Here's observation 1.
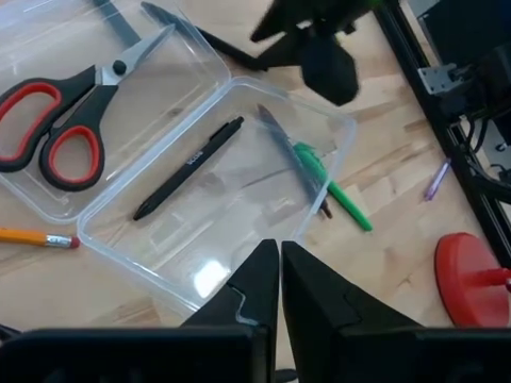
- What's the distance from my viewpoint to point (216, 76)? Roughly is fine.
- ~14 inches
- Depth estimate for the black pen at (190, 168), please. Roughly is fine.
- ~12 inches
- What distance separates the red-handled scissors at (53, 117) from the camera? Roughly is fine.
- ~9 inches
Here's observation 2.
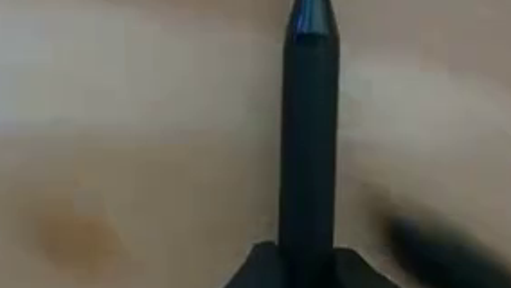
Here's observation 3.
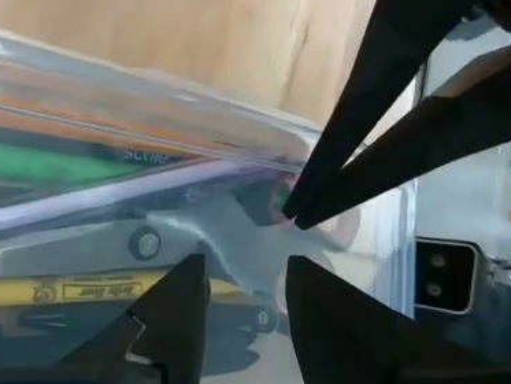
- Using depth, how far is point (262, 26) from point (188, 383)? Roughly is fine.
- ~6 inches
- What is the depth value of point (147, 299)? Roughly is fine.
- ~3 inches
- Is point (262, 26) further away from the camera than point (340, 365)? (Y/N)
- Y
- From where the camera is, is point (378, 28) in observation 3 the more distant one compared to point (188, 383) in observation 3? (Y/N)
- Y
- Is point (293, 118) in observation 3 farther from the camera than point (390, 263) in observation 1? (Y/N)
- N
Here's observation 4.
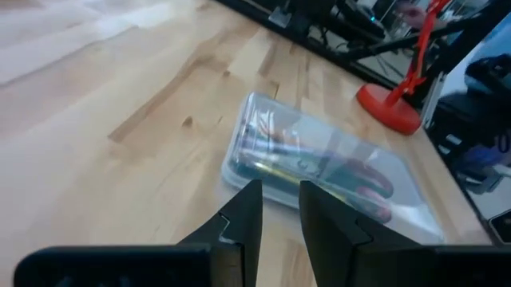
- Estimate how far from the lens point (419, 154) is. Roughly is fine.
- ~19 inches
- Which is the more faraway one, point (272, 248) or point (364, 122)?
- point (364, 122)
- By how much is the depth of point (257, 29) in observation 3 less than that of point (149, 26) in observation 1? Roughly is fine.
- 5 inches
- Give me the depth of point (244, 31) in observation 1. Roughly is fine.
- ~16 inches
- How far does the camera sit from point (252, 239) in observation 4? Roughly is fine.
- ~3 inches
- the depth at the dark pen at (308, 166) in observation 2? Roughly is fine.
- ~4 inches
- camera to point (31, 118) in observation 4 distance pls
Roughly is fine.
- ~8 inches
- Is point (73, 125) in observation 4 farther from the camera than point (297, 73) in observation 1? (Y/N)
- N
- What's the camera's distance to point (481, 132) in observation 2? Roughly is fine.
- ~5 inches
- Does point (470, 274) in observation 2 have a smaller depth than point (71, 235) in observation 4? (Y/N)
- Y
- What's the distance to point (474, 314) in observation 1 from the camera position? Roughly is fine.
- ~18 inches
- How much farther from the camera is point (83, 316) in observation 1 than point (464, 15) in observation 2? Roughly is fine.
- 4 inches
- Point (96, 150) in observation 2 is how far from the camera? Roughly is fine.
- ~5 inches
